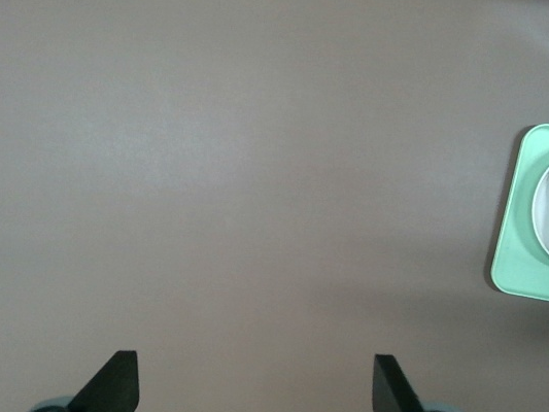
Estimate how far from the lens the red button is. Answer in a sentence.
I can't find the red button in this picture.

At which pixel can you see the tray, and how far away, in metres?
<522, 236>, 0.613 m

